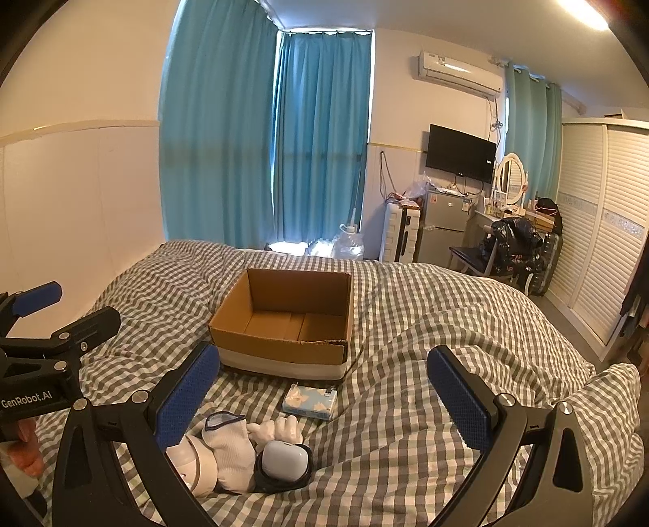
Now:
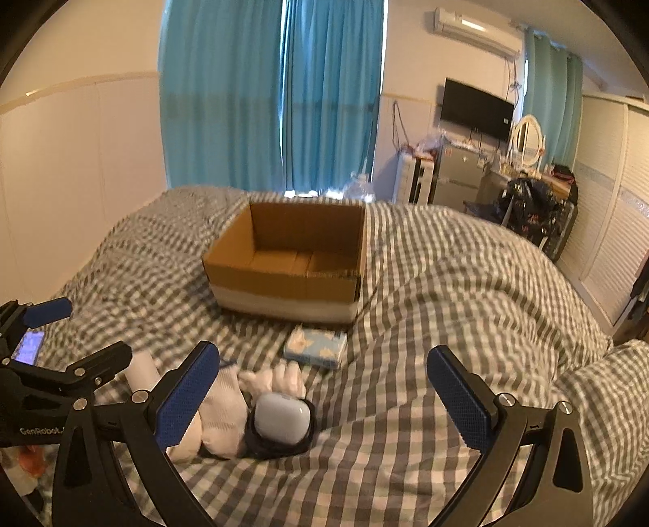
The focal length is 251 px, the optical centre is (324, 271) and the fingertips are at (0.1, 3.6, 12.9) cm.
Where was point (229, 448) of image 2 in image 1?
[241, 485]
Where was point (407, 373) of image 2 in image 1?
[386, 423]
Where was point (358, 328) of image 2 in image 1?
[346, 385]
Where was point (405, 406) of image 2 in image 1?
[384, 449]
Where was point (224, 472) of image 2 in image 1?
[237, 504]
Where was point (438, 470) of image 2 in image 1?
[410, 495]
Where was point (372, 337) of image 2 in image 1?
[359, 392]
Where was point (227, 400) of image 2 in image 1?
[238, 447]
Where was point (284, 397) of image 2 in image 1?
[286, 444]
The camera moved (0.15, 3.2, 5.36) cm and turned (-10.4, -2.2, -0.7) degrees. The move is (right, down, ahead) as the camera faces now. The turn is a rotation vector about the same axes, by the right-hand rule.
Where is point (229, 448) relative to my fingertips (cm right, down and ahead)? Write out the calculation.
In image 1: (241, 485)
Lens distortion: too large to triangulate
Estimated depth: about 17.4 cm
Right of the camera: about -8.7 cm
Down from the camera: about 16.1 cm
From the fingertips = (right, down, depth) - fingertips = (-8.7, 16.1, 17.4) - (0.1, 3.6, 12.9) = (-8.8, 12.5, 4.5) cm
Between the fingers? no
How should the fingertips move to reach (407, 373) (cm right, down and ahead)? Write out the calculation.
In image 1: (386, 423)
Lens distortion: too large to triangulate
Estimated depth: about 21.3 cm
Right of the camera: about 7.8 cm
Down from the camera: about 9.6 cm
From the fingertips = (right, down, depth) - fingertips = (7.8, 9.6, 21.3) - (0.1, 3.6, 12.9) = (7.7, 6.0, 8.4) cm
Between the fingers? no
